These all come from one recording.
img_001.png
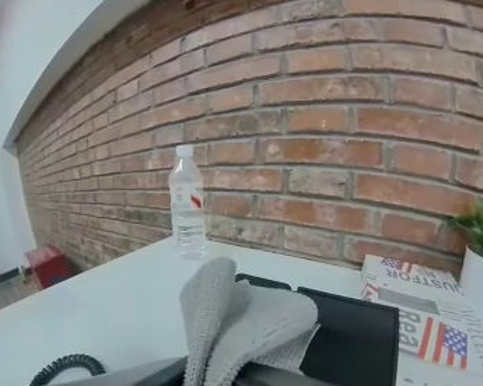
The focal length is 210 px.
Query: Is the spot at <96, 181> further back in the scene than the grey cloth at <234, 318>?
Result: Yes
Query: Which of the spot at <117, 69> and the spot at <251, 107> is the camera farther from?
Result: The spot at <117, 69>
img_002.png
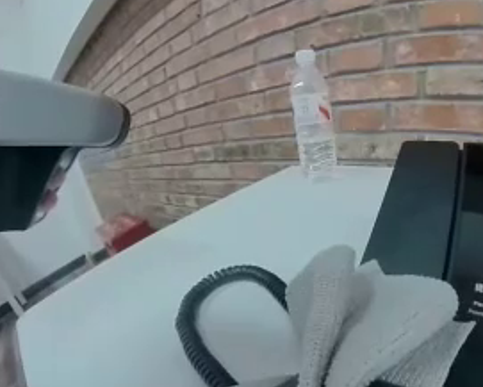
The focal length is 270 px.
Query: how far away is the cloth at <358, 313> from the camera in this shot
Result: 95 mm
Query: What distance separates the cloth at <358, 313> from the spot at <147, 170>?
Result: 1332 mm
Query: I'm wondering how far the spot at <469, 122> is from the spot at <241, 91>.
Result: 544 mm
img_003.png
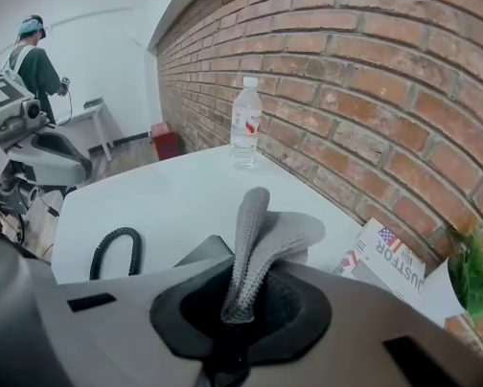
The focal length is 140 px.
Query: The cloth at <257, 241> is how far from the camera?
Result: 101 mm
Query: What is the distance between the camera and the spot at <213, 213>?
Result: 285 mm
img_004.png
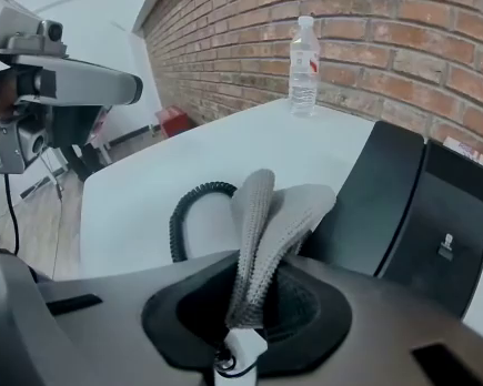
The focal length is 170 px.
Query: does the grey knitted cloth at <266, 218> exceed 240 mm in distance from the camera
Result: No
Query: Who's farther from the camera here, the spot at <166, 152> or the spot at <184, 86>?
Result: The spot at <184, 86>
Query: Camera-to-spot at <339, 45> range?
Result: 279 mm
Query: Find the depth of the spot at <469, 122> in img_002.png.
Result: 353 mm
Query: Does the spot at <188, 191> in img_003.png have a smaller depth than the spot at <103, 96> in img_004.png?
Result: No
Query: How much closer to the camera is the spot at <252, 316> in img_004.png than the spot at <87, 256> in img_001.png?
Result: 852 mm
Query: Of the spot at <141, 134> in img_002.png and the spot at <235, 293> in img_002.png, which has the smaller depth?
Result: The spot at <235, 293> in img_002.png
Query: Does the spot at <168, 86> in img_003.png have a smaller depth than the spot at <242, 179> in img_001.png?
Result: No
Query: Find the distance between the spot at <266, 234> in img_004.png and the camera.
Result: 104 mm
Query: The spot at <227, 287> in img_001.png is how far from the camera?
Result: 109 mm
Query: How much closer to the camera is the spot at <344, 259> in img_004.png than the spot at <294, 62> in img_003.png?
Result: 166 mm
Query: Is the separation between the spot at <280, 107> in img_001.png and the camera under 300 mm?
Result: No
